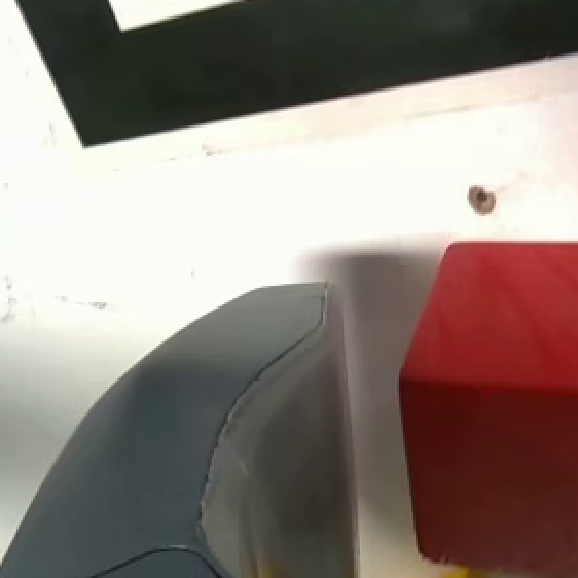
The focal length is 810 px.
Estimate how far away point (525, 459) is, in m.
0.111
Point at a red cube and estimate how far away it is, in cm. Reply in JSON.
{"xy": [554, 410], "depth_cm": 10.6}
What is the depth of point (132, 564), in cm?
7.4
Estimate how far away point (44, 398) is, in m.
0.205
